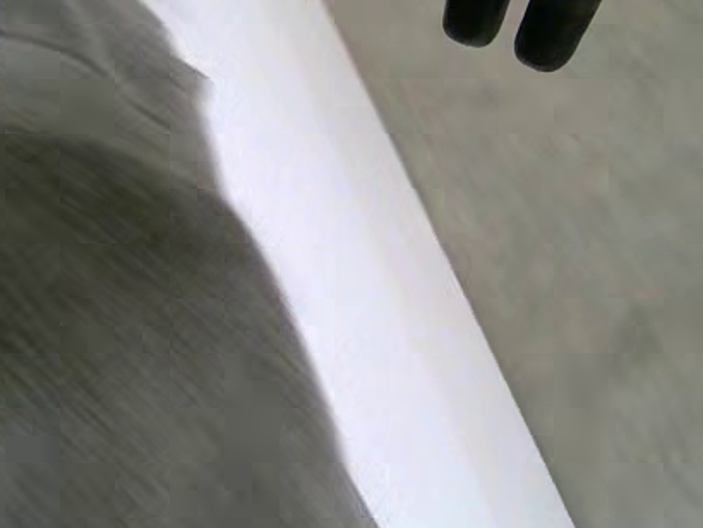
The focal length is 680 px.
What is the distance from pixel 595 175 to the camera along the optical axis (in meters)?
0.577

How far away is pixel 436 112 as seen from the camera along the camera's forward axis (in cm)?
64.4

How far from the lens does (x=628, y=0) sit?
574 mm

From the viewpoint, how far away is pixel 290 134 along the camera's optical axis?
48.5 cm

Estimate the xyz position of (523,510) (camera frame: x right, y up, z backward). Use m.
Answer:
(0.119, -0.172, -0.504)

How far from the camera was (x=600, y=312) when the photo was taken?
0.568 metres

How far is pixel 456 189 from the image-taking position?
0.630 metres

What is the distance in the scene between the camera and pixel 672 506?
1.759 ft

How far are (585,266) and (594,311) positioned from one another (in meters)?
0.036

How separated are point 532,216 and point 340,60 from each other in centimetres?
23.6

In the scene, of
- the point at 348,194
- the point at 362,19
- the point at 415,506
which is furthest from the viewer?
the point at 362,19

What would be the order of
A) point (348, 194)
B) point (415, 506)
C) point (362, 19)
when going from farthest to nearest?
1. point (362, 19)
2. point (348, 194)
3. point (415, 506)

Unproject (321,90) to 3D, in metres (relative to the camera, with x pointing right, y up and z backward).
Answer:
(-0.026, 0.150, -0.576)

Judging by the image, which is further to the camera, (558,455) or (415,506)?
(558,455)

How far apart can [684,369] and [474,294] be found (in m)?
0.167

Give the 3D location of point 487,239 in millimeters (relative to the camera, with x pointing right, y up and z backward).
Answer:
(118, 23, -613)

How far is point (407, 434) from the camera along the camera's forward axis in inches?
16.80

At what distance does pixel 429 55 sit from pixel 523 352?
288mm

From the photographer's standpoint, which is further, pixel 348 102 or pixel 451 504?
pixel 348 102

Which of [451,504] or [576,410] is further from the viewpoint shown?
[576,410]

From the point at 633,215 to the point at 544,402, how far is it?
167 millimetres

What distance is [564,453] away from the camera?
572mm

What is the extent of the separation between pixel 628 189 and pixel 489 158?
0.382 feet
